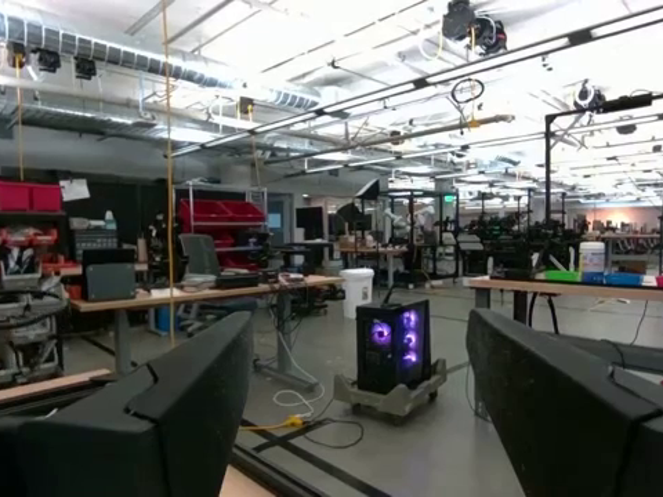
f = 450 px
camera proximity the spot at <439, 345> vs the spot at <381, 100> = the spot at <439, 345>
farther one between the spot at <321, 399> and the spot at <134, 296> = the spot at <321, 399>
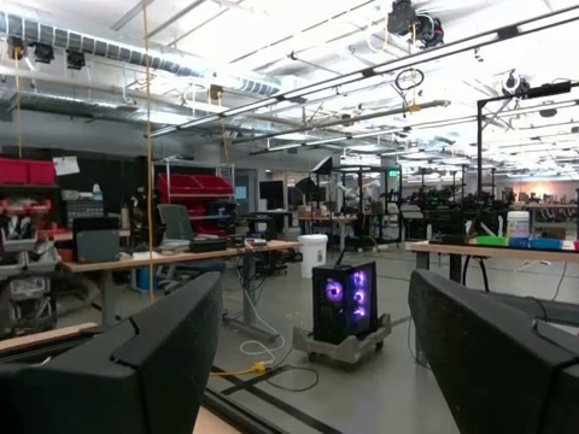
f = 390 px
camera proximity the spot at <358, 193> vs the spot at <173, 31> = the spot at <173, 31>
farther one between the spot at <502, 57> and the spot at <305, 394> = the spot at <502, 57>
